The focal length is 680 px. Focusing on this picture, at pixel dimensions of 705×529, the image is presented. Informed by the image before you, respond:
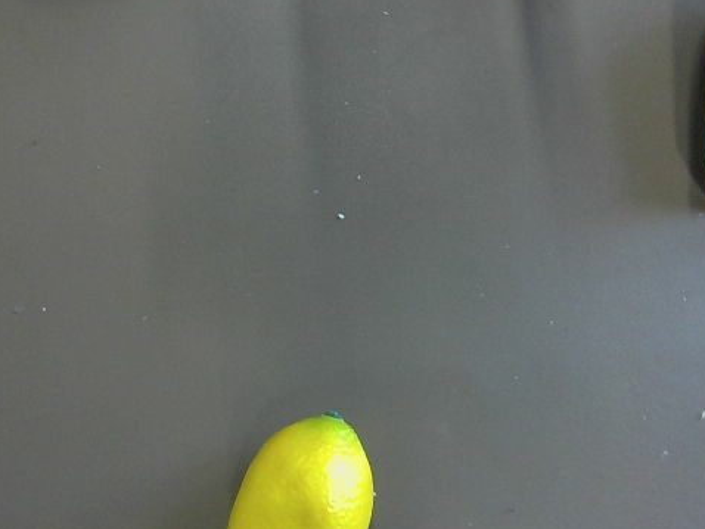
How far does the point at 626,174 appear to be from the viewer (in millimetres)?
362

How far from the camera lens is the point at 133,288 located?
0.36m

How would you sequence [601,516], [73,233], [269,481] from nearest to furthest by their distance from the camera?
[269,481], [601,516], [73,233]

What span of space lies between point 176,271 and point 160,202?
4.0 centimetres

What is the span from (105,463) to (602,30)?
1.152 ft

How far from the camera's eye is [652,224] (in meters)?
0.36

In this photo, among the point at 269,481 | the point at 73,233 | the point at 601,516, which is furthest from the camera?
the point at 73,233

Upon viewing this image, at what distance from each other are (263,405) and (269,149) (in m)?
0.14

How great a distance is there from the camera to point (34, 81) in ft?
1.25

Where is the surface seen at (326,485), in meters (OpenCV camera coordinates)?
(-0.011, 0.093, 0.290)

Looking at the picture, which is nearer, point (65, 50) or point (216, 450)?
point (216, 450)

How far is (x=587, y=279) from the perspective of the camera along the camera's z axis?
35.5 centimetres

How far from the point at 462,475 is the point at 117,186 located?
0.24 meters

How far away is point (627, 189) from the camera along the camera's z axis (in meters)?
0.36

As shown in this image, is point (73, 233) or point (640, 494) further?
point (73, 233)

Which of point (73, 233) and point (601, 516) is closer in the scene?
point (601, 516)

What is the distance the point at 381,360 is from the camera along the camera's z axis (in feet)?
1.16

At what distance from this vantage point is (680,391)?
345 mm

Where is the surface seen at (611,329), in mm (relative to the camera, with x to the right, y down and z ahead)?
(130, 33, 351)

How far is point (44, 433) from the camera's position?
0.35m

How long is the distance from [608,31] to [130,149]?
0.27 metres

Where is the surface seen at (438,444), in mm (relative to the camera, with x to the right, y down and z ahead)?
(43, 90, 345)

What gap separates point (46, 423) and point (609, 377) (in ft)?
0.95
